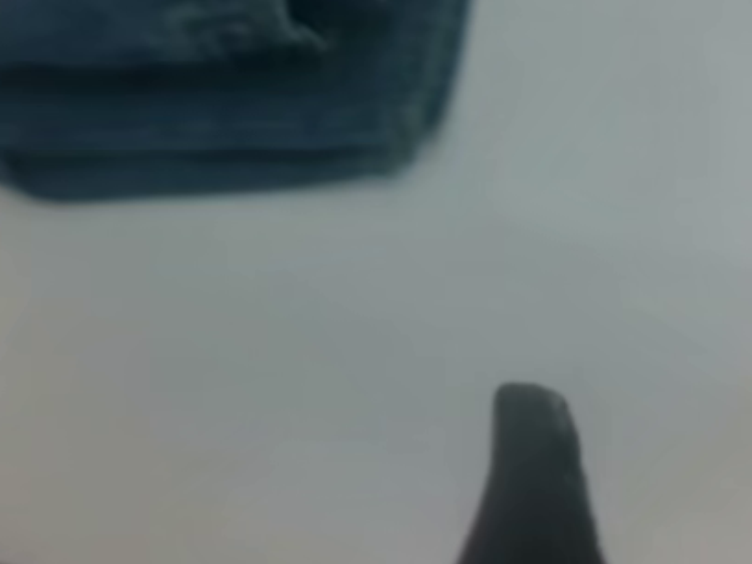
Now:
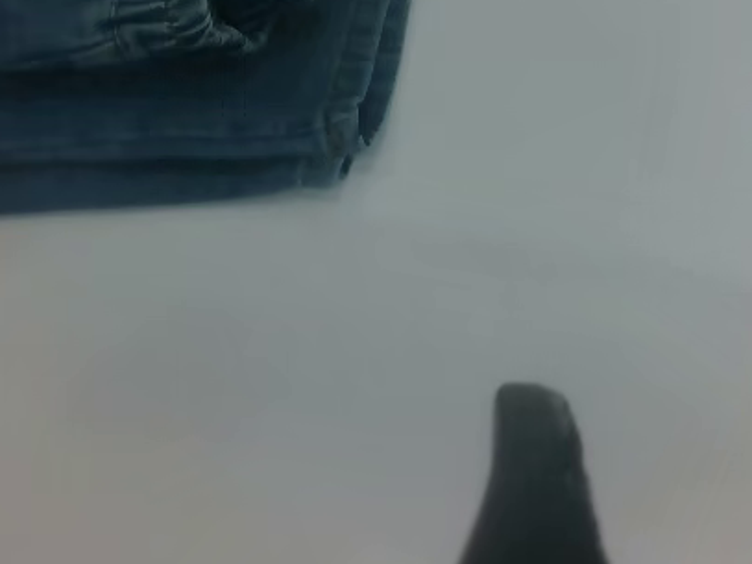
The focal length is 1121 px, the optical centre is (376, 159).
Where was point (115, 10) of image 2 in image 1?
[197, 12]
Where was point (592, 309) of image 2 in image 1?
[645, 292]
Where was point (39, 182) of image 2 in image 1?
[128, 171]
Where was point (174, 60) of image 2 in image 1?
[251, 58]
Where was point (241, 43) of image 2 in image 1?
[314, 42]
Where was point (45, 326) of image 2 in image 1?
[133, 303]
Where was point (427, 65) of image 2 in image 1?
[488, 63]
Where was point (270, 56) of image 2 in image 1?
[340, 54]
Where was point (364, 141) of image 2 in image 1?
[426, 133]
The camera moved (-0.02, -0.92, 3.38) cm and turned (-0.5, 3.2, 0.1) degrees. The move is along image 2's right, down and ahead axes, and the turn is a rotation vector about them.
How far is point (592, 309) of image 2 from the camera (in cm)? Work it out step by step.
In image 1: (645, 292)
Lens distortion: small
With the camera's turn undone = (645, 292) rotated by (0.5, -3.2, -0.1) degrees = (580, 280)
Shift in y = 280 - 309 = -29 px
Pixels from centre = 280 - 159 = 121 px
Depth = (focal length * move down - pixels from centre * move ahead) / shift = (1121 * (-0.92) - 121 * 3.38) / (-29) = (-1031.32 - 408.98) / (-29) = -1440.3 / (-29) = 49.7 cm
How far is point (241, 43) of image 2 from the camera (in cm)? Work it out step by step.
In image 1: (314, 42)
Lens distortion: small
With the camera's turn undone = (314, 42) rotated by (0.5, -3.2, -0.1) degrees = (251, 32)
Shift in y = 32 - 43 = -11 px
Pixels from centre = 32 - 159 = -127 px
Depth = (focal length * move down - pixels from centre * move ahead) / shift = (1121 * (-0.92) - (-127) * 3.38) / (-11) = (-1031.32 - (-429.26)) / (-11) = -602.06 / (-11) = 54.7 cm
